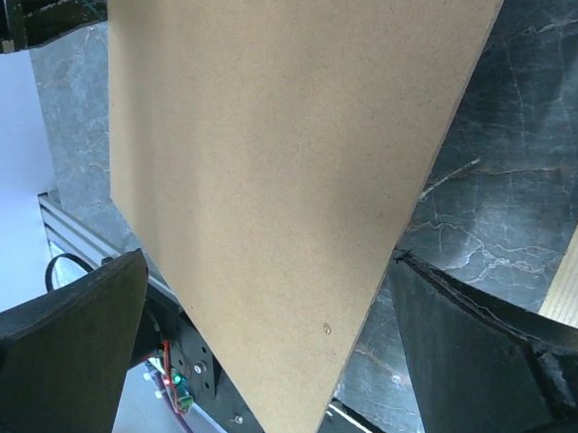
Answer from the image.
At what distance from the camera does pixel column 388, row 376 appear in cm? 23.8 cm
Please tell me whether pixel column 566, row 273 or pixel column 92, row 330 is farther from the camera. pixel column 566, row 273
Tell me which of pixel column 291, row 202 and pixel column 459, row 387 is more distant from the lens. pixel column 291, row 202
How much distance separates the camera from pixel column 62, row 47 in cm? 40.0 cm
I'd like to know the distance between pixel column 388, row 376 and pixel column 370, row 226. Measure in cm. 11.1 cm
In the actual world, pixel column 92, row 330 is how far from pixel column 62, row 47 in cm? 39.3 cm
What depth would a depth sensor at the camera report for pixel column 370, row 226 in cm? 16.9 cm
